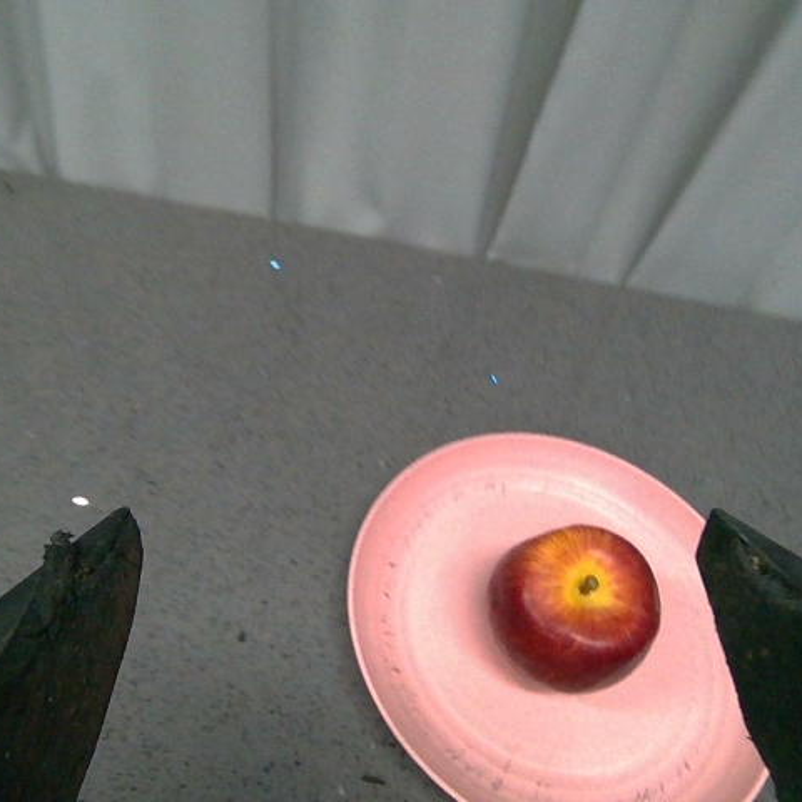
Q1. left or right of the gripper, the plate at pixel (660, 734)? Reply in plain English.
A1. Relative to the gripper, the plate at pixel (660, 734) is on the right.

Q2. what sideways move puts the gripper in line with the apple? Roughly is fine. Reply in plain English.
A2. With respect to the gripper tips, the lateral displacement of the apple is 9 centimeters right.

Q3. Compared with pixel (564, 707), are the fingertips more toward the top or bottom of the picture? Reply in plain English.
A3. The fingertips are closer to the top edge than pixel (564, 707).

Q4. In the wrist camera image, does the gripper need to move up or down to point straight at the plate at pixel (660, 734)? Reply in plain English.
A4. Seen from the hand camera, aiming at the plate at pixel (660, 734) calls for a shift down.

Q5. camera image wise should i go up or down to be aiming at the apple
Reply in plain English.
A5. Aiming the end effector at the apple requires, in the camera image, a move down.

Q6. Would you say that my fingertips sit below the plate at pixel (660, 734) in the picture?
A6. No.

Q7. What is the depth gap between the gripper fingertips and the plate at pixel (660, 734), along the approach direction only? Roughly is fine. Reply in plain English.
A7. The fingertips would draw even with the plate at pixel (660, 734) after a forward move of 13 centimeters.

